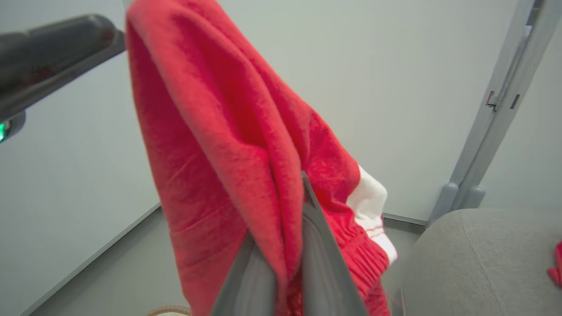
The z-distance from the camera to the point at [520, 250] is 29.1 cm.
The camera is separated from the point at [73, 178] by 55.5 cm.
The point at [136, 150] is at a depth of 72.4 cm.
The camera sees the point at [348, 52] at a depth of 56.9 cm.
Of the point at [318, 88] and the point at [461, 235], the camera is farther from the point at [318, 88].
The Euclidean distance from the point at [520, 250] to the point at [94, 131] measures 94.2 cm.
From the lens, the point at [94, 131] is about 59.0 cm away.
